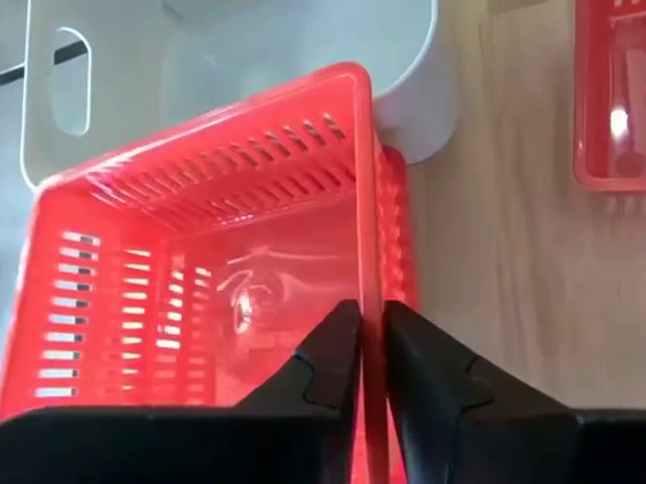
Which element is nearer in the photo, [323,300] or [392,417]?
[392,417]

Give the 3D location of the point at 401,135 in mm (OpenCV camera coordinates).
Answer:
(33, -45, 181)

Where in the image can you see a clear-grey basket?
(241, 61)

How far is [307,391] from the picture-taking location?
6.2cm

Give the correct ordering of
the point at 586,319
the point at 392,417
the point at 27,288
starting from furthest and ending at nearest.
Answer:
the point at 586,319, the point at 27,288, the point at 392,417

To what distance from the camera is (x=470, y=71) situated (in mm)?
243

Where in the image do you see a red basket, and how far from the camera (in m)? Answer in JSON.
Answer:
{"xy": [214, 256], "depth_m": 0.216}

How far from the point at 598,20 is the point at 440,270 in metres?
0.149

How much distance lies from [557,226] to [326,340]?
0.584 ft

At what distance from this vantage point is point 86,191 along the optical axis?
19.2cm

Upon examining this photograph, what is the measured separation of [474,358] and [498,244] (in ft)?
0.545

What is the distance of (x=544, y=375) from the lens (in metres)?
0.207

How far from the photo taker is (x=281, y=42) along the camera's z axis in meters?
0.286

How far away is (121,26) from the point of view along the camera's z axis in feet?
1.015

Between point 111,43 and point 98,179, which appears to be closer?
point 98,179

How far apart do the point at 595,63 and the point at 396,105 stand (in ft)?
0.411

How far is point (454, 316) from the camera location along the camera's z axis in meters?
0.230

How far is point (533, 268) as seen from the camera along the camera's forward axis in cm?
21.5

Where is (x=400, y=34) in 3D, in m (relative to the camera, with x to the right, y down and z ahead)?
(0.045, -0.119, 0.249)
